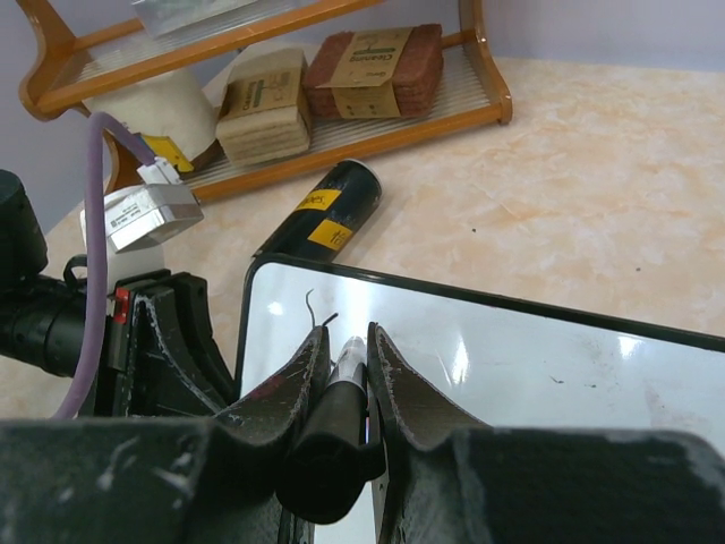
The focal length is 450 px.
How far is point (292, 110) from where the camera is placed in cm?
49.4

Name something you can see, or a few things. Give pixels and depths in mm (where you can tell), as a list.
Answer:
- marker strokes (331, 319)
- whiteboard (510, 363): 200 mm
- black marker pen (340, 397): 91 mm

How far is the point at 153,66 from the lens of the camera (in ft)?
1.44

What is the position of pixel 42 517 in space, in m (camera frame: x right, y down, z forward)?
(-0.022, 0.016, 0.030)

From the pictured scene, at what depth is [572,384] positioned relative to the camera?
19.0cm

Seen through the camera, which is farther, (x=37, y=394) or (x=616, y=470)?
(x=37, y=394)

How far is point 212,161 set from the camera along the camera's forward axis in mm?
572

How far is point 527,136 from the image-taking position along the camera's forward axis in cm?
47.4

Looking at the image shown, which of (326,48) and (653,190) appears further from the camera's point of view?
(326,48)

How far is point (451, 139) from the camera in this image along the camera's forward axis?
19.73 inches

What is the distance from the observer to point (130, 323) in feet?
0.81

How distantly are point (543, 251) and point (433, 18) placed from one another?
1.247ft

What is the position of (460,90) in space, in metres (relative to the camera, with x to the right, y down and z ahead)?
(0.117, -0.222, 0.528)

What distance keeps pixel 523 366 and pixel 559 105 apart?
0.40 meters

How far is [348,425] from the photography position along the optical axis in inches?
3.00

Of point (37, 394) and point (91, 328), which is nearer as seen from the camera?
point (91, 328)

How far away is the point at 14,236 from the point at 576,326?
29.3 cm

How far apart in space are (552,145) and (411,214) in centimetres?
16.4
